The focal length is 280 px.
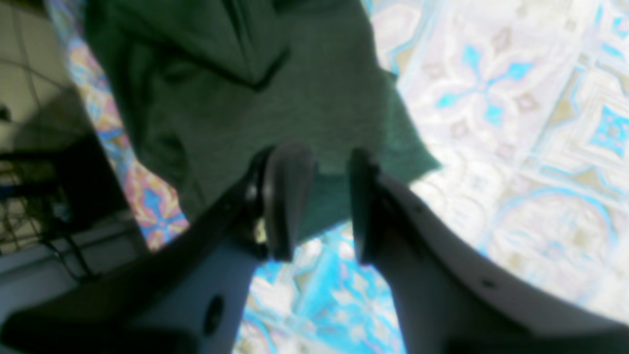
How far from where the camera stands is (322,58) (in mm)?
194

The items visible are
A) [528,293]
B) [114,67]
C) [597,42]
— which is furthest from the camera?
[114,67]

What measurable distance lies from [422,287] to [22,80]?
157.7 cm

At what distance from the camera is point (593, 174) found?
184mm

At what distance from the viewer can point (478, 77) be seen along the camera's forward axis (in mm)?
187

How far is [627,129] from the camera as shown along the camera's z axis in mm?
178

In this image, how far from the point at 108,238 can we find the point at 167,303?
0.278 meters

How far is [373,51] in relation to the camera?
0.193 m

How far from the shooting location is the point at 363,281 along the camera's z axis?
21.4 centimetres

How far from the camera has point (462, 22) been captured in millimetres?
184

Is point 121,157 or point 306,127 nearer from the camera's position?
point 306,127

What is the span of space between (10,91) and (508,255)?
1641 millimetres

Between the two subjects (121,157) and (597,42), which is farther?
(121,157)

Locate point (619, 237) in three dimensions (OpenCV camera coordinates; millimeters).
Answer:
(210, 42, 185)

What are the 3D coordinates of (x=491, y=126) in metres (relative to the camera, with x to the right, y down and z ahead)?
(0.122, -0.035, 0.189)

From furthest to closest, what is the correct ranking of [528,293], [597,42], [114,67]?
[114,67]
[597,42]
[528,293]

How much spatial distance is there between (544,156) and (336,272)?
16.7 cm

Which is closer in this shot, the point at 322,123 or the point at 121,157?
the point at 322,123

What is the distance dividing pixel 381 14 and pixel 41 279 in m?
0.328

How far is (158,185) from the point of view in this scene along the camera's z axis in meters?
0.228

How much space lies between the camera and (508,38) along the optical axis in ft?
0.596

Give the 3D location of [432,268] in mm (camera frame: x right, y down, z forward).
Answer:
(27, 21, 63)

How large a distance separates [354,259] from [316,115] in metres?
0.111
